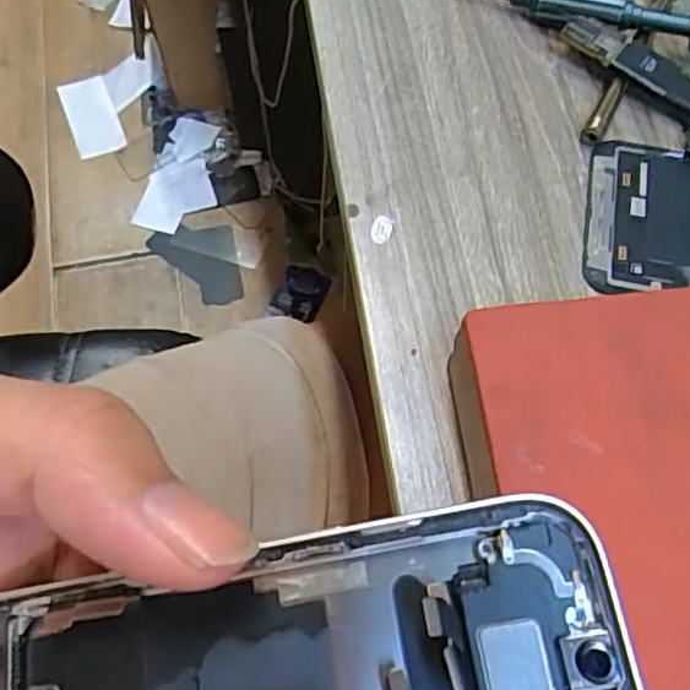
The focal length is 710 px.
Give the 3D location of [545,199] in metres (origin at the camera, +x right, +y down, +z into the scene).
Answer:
(0.076, -0.055, 0.265)

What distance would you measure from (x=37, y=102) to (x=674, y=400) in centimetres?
127.1

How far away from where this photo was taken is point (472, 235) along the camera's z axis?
259 millimetres

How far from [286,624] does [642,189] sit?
0.22 metres

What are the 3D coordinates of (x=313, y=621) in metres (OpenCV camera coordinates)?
(-0.005, 0.047, 0.122)

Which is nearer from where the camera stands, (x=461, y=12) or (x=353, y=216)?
(x=353, y=216)

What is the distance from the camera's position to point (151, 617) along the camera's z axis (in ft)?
0.42

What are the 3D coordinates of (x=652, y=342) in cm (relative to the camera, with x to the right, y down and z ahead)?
(8.7, -0.1, 19.9)

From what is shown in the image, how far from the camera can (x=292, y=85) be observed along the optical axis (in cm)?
97.7

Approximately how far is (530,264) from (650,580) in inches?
4.60

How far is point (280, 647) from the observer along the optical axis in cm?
12.1

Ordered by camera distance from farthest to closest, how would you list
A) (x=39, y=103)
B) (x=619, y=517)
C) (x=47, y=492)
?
(x=39, y=103), (x=619, y=517), (x=47, y=492)

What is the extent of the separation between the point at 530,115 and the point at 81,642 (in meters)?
0.24

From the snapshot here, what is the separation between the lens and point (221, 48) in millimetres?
974

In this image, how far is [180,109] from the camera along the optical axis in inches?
46.70

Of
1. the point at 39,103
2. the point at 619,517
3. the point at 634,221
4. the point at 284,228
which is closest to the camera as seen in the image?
the point at 619,517

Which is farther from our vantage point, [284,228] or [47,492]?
[284,228]

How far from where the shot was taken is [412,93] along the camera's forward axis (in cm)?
28.4

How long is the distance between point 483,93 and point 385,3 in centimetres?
6.2

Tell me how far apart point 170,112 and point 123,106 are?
0.09 m

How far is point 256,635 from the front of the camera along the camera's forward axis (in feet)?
0.40

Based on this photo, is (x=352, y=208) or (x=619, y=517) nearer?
(x=619, y=517)

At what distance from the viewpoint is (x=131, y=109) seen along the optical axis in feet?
3.92
